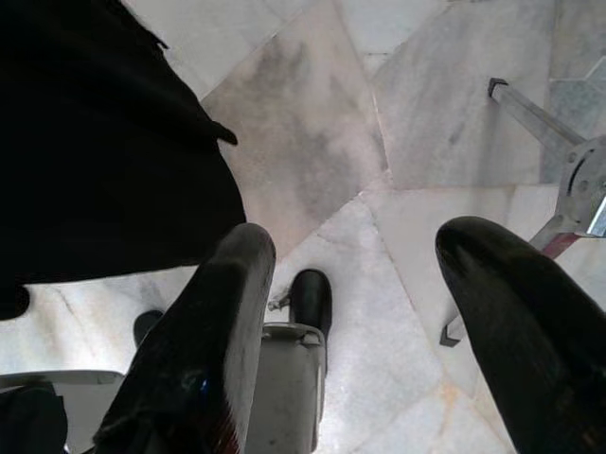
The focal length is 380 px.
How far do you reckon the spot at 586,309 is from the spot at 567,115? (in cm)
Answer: 70 cm
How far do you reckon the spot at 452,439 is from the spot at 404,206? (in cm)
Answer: 40 cm
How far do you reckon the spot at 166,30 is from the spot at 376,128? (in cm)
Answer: 38 cm
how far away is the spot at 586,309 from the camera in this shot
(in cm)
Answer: 6 cm
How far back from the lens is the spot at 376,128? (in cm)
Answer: 62 cm
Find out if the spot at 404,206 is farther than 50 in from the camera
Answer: nope
